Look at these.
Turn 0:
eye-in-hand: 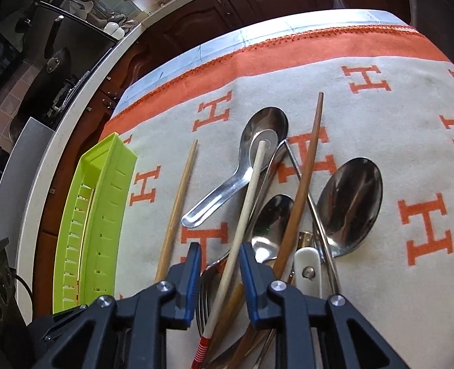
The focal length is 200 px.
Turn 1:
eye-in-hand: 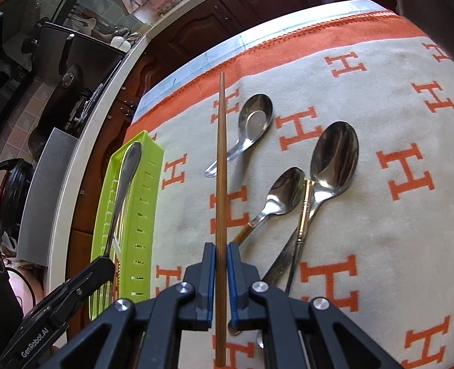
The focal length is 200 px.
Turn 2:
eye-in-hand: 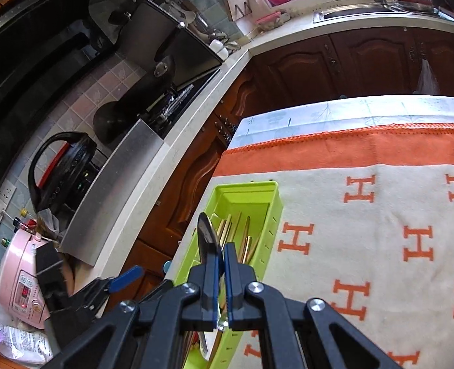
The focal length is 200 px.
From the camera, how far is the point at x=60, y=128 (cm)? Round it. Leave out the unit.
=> 62
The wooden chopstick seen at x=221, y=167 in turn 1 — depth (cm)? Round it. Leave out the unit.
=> 14
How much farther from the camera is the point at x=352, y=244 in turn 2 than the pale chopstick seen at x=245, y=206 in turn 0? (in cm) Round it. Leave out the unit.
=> 7
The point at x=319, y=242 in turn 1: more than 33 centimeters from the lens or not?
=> no
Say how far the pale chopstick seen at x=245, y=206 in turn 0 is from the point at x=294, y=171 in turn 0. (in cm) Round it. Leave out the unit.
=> 5
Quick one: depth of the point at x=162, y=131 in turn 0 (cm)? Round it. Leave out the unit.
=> 25
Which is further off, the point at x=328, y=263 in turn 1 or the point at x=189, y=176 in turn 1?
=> point at x=189, y=176 in turn 1
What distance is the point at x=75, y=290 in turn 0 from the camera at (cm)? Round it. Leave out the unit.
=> 20
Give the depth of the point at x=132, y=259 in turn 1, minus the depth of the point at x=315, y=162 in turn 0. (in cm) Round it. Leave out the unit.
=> 7
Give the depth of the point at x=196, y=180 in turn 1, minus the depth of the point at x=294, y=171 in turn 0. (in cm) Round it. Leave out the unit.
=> 10
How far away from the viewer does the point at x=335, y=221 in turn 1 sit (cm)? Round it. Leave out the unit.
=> 14
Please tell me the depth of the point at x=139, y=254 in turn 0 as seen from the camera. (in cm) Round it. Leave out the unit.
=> 18
